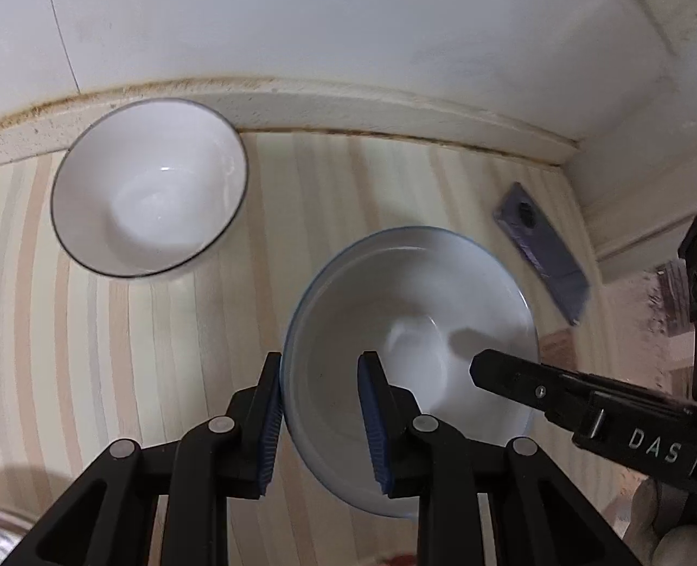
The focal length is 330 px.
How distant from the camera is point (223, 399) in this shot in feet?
0.59

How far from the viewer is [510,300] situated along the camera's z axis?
14.7cm

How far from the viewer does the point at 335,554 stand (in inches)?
6.74

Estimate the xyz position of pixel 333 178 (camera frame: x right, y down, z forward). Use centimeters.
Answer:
(-1.1, -8.0, 24.5)

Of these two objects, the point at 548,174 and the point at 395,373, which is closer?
the point at 395,373

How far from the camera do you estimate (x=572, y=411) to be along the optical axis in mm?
94

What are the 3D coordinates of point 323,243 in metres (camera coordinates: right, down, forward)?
(-0.017, -0.028, 0.228)

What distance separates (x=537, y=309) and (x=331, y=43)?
0.955 ft

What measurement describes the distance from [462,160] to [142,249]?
29.4 centimetres

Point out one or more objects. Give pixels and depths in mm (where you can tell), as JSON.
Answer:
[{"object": "striped bench", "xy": [19, 339]}, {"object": "black-rimmed bowl", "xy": [149, 187], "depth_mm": 193}, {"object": "blue-rimmed bowl", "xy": [410, 339], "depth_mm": 166}]

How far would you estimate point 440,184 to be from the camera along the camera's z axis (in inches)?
11.12

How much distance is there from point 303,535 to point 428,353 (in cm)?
14.6

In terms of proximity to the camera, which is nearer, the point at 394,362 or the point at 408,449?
the point at 408,449

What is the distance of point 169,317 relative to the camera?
0.18 m

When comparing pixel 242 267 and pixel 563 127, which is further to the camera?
pixel 563 127

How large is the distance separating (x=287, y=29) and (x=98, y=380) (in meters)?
0.25

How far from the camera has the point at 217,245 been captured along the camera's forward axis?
20.1cm

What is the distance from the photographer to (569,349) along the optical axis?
0.29 metres
